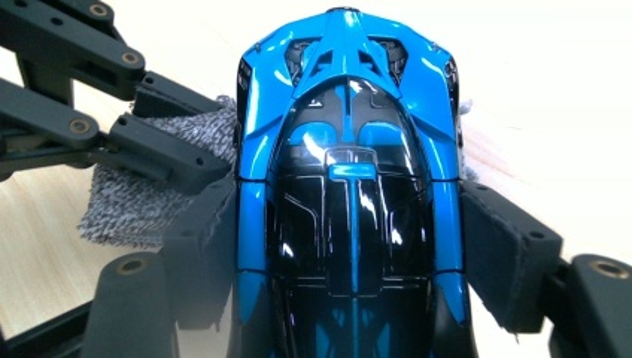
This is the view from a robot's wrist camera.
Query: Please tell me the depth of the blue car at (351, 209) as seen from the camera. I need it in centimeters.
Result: 7.7 cm
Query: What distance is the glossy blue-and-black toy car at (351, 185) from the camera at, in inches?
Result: 3.0 in
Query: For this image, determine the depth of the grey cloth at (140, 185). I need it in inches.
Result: 5.0 in
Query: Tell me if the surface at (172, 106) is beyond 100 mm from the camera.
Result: yes
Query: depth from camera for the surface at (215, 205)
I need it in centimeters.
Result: 7.3 cm
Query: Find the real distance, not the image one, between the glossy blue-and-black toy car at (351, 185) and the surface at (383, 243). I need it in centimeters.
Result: 1.6 cm
